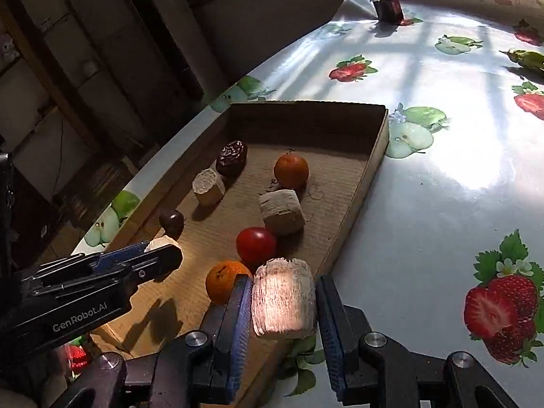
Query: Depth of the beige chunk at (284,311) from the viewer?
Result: That's 10.2 cm.
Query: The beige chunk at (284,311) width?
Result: roughly 2.5 cm
